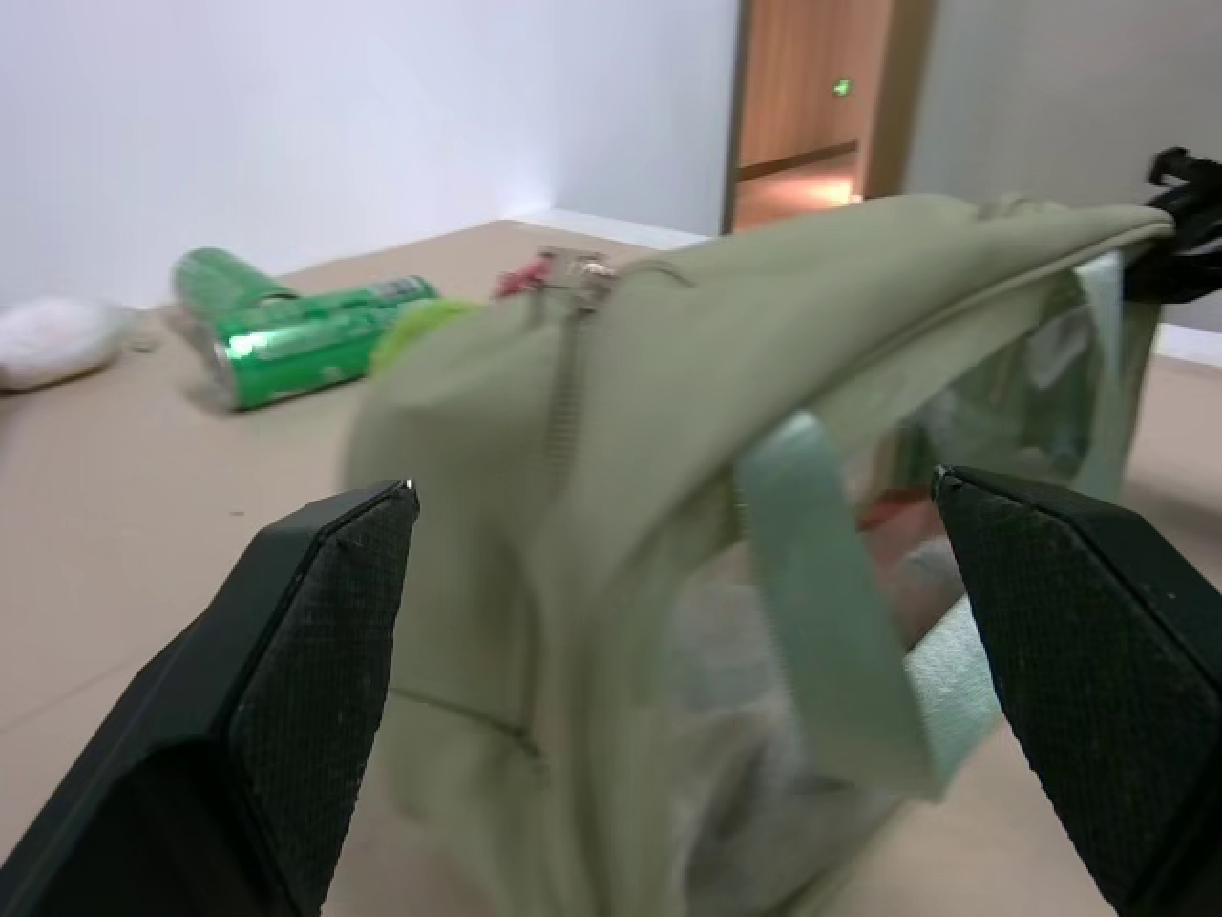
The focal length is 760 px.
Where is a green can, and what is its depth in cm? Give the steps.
Location: (281, 348)
Opposite edges: (314, 297), (338, 382)
Size in pixels = sqrt((338 - 314)^2 + (382 - 297)^2) = 88 px
Actual size ≈ 5.2 cm
Depth = focal length * actual size / size in pixels = 760 * 5.2 / 88 = 44.9 cm
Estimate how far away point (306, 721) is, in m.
0.068
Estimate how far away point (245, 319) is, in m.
0.424
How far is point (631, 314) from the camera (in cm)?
14.7
